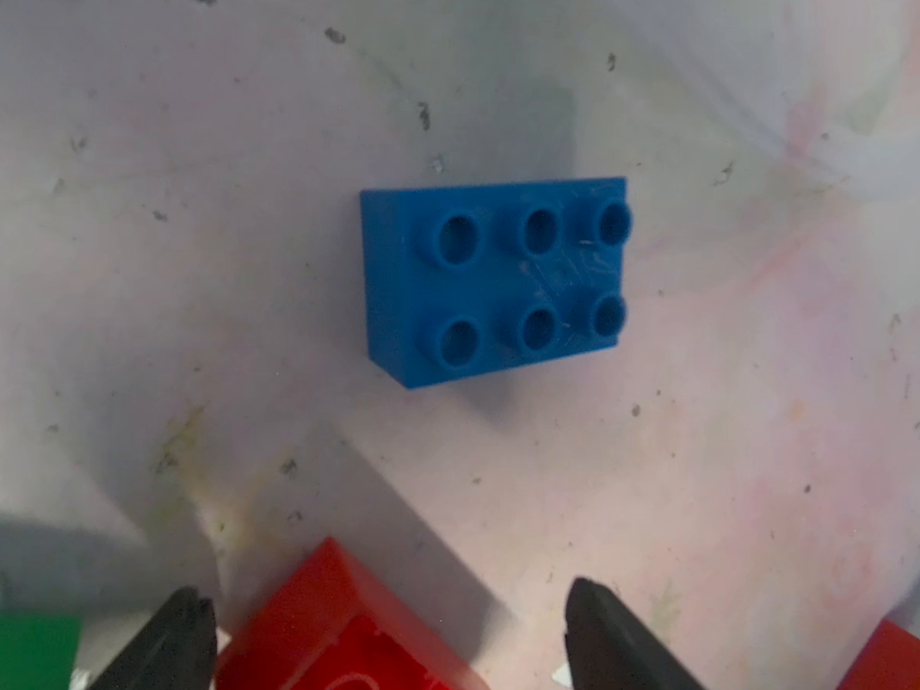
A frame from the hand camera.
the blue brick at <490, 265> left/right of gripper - Right.
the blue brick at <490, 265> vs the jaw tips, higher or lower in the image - Higher.
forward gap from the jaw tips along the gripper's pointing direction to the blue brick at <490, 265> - 17 millimetres.
